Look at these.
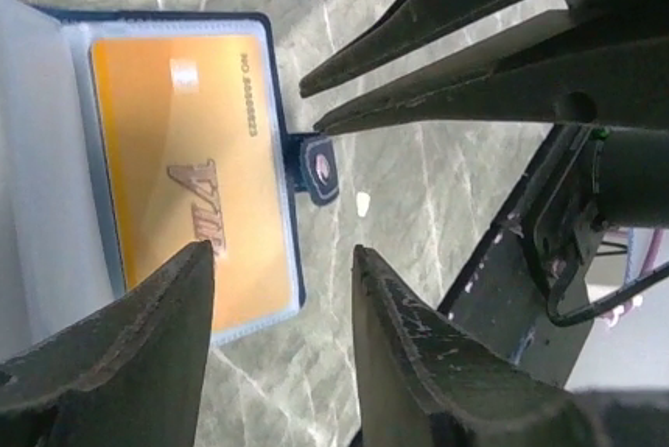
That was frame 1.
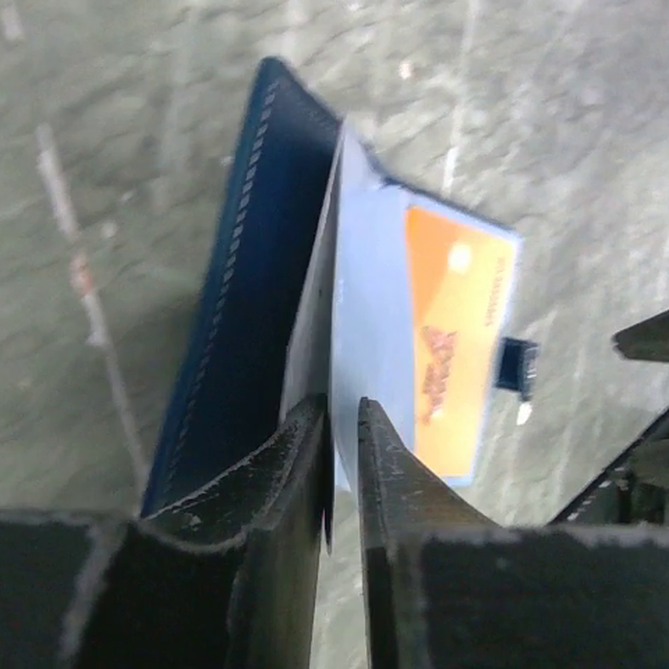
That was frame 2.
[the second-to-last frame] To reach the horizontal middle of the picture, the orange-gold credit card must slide right.
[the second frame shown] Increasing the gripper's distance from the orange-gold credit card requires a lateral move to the left.
